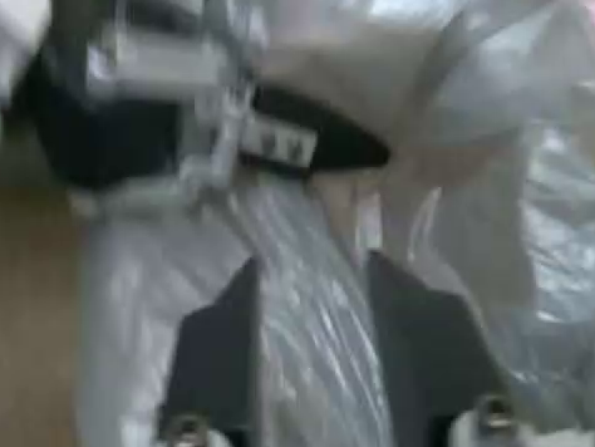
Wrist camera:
Query: Distance of point column 379, row 58 from the lens? Use a full sentence.
Result: From where the picture was taken, point column 379, row 58 is about 7.9in away.
Query: How far off is point column 216, row 92 from point column 507, row 83? Use a full sentence.
Result: Point column 507, row 83 and point column 216, row 92 sit about 3.4in from each other.
Query: What's the z-distance of point column 216, row 92 from the camera? Use a full sentence.
Result: The camera is separated from point column 216, row 92 by 7.5in.
Query: How far away from the viewer does point column 52, row 37 sit? Use a full sentence.
Result: From the viewpoint of this photo, point column 52, row 37 is 6.7in away.
